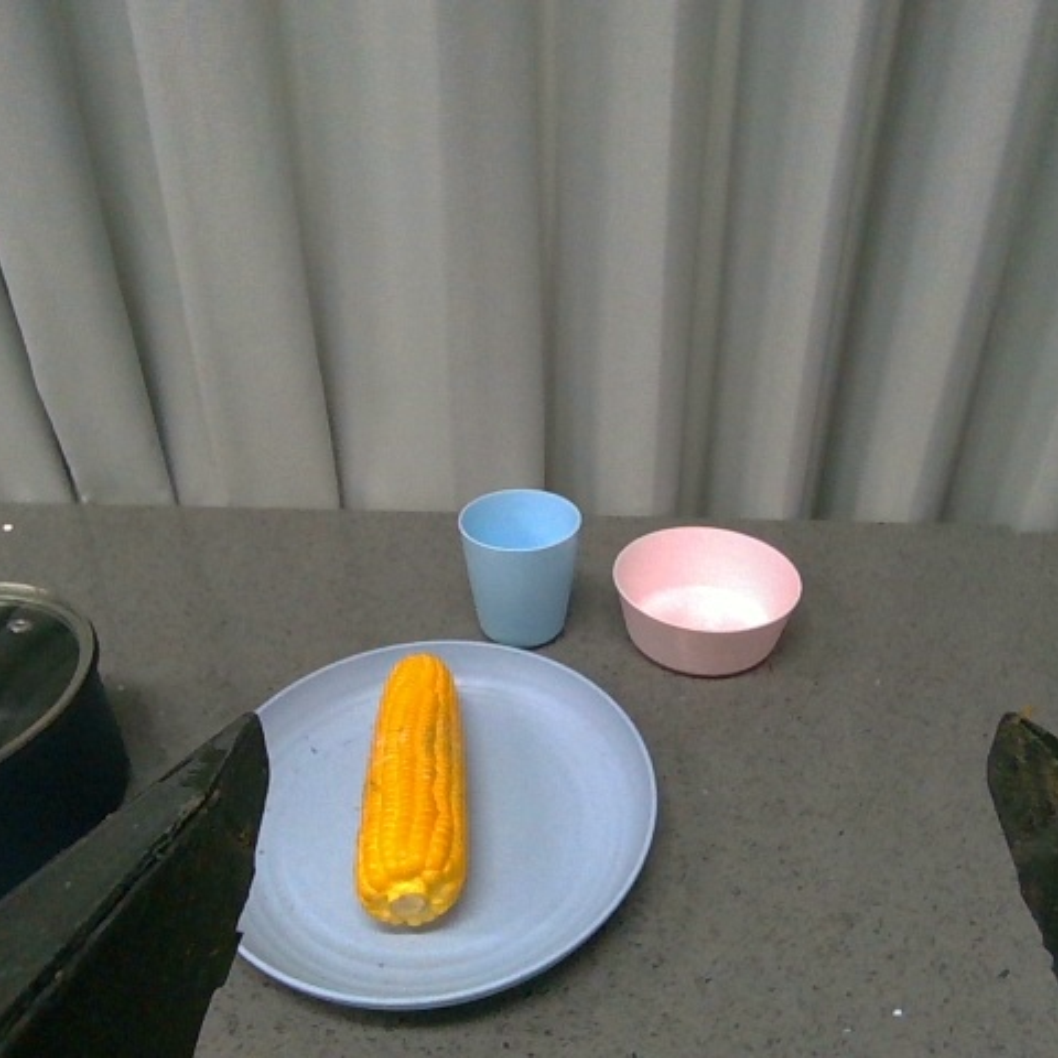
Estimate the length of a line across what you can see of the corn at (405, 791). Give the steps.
Physical size ≈ 4.7 cm
Edges: (364, 791), (466, 791)
Size in pixels = 466 - 364 = 102 px
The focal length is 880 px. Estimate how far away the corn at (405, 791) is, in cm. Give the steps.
Depth = focal length · physical size / size in pixels = 880 · 4.7 / 102 = 40.5 cm
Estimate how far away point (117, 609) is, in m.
0.618
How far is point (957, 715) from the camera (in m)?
0.515
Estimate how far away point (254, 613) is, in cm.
61.0
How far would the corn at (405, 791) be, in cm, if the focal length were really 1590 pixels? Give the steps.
Depth = focal length · physical size / size in pixels = 1590 · 4.7 / 102 = 73.3 cm
